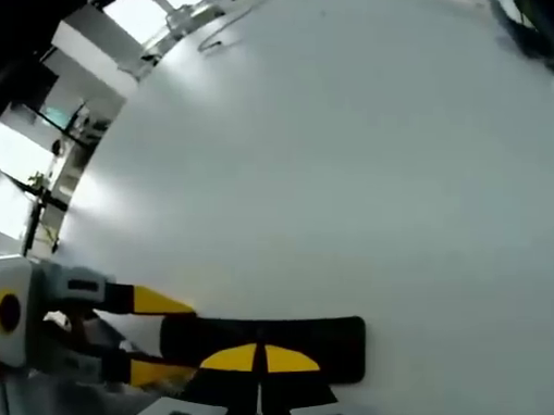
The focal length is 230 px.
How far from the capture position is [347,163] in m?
0.163

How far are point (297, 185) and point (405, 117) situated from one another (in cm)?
11.0

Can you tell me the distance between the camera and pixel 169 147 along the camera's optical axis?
0.961ft

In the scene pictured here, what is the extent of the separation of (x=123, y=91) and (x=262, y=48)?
14.166 ft

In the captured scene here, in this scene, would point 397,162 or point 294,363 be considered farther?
point 397,162

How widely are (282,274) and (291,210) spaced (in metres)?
0.046

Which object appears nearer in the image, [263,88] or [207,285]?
[207,285]

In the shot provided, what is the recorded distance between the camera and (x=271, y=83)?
257 millimetres

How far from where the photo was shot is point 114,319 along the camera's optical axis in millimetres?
191

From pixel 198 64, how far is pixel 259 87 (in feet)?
0.984

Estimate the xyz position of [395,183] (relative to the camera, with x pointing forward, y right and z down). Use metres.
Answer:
(0.141, 0.080, -0.018)

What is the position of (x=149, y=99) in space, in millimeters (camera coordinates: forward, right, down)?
(496, -326, -301)

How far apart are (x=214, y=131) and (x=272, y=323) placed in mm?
219

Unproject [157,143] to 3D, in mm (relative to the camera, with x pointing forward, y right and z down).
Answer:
(320, -186, -106)

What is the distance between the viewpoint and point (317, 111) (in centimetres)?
20.1

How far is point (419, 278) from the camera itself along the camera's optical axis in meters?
0.110

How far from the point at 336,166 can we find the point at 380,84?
0.111 m

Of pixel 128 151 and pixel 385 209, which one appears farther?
pixel 128 151

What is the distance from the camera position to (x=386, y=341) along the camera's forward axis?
0.332ft

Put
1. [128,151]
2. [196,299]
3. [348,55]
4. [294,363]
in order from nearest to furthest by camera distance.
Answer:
1. [294,363]
2. [196,299]
3. [348,55]
4. [128,151]

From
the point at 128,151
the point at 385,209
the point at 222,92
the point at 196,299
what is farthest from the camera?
the point at 128,151

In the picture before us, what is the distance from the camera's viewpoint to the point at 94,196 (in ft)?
1.273

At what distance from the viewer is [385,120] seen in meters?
0.166
